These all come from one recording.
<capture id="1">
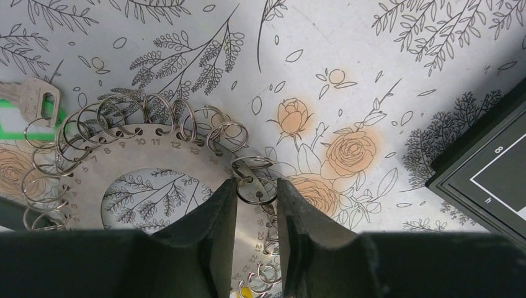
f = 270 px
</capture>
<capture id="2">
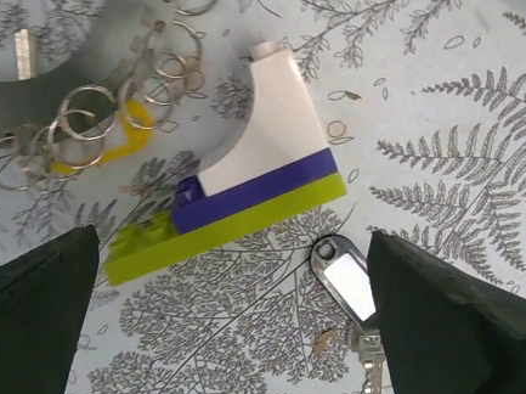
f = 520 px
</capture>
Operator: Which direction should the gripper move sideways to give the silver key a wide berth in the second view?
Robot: left
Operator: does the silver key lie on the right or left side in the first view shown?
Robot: left
